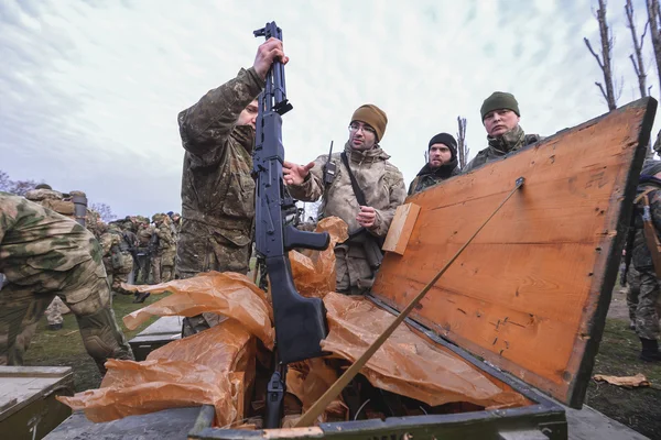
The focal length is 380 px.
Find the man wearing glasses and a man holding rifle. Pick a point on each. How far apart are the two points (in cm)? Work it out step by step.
Man wearing glasses: at (347, 199), depth ≈ 172.7 cm
Man holding rifle: at (220, 175), depth ≈ 156.3 cm
Difference in the image plane ≈ 54.0 cm
Depth difference = 172.7 - 156.3 = 16.4 cm
Distance = sqrt(difference in the image plane^2 + depth difference^2) = sqrt(54.0^2 + 16.4^2) = 56.4 cm
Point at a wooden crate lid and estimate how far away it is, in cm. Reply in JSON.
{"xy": [529, 252], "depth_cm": 90.1}
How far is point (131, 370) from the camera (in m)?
0.83
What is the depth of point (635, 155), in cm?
74.7
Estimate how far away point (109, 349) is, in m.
1.78
